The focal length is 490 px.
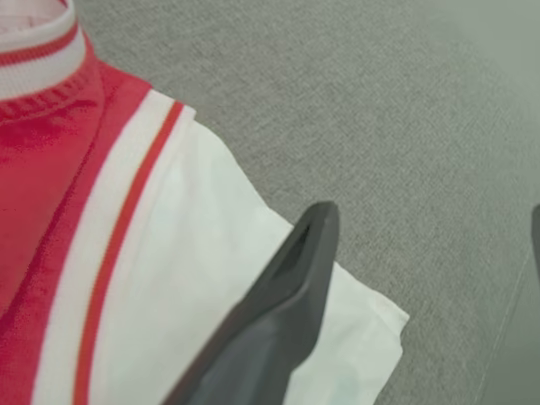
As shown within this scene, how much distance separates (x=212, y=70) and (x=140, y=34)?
0.029 metres

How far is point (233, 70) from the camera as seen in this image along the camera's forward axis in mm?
225

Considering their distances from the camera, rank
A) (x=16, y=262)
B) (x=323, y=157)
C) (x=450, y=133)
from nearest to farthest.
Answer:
(x=16, y=262) → (x=323, y=157) → (x=450, y=133)

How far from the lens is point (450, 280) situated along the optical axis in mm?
231

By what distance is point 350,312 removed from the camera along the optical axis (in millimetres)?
195

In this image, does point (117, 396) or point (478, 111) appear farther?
point (478, 111)

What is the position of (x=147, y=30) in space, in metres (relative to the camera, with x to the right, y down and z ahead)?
(-0.047, -0.069, 0.214)

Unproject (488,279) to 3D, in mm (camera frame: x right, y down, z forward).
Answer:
(117, 43, 248)

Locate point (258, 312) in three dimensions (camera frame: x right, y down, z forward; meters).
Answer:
(-0.002, 0.017, 0.081)

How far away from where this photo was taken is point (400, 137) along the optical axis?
0.857ft

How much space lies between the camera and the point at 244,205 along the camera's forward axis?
183 millimetres

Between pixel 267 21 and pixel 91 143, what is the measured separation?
5.17 inches

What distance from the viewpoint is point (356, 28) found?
0.296 meters

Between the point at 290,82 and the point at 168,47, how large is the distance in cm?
5.6

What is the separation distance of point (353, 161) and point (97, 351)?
136mm

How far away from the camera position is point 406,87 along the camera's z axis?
0.290 meters

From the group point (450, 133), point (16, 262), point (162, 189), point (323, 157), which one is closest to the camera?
point (16, 262)

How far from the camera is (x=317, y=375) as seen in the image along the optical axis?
0.177 m

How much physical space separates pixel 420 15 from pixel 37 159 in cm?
29.5

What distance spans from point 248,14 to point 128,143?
11.8 cm

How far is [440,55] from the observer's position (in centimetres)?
33.6

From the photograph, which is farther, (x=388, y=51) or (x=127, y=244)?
(x=388, y=51)

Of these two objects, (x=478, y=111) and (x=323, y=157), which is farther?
(x=478, y=111)
